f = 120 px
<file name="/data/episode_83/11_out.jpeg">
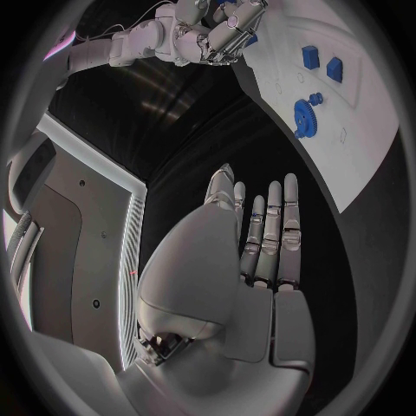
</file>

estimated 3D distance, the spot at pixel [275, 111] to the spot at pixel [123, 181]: 5.9 ft.
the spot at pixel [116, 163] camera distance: 4.3 ft.
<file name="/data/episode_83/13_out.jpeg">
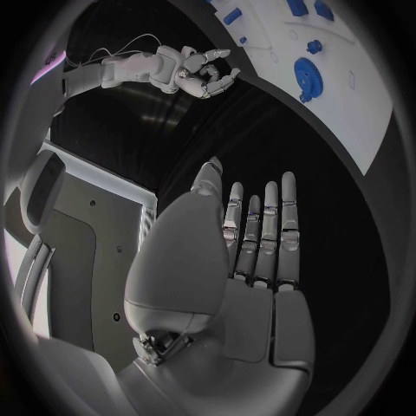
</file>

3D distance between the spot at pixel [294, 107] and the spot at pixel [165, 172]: 5.1 ft.
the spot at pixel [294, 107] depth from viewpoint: 0.7 ft.
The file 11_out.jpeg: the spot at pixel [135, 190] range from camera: 4.8 ft.
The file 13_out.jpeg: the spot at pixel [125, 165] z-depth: 4.3 ft.
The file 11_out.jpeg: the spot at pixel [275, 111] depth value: 0.9 ft.
